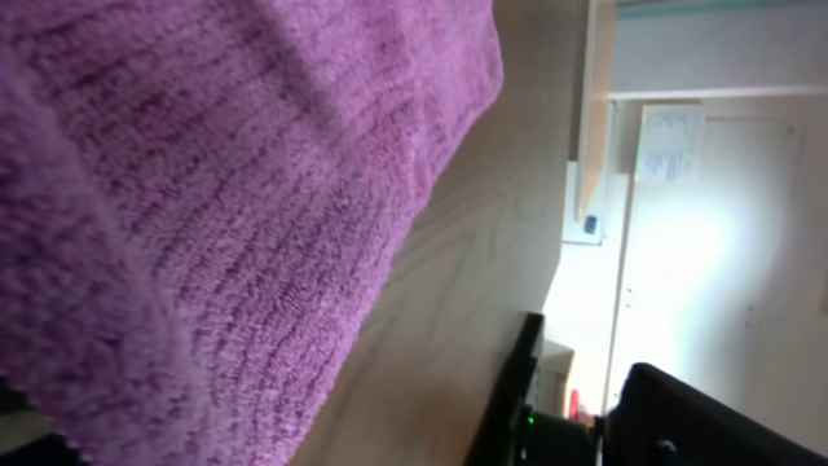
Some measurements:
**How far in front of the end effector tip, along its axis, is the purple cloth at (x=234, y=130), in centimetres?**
2.9 centimeters

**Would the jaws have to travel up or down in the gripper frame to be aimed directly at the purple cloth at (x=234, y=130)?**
up

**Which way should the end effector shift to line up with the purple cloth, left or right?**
left

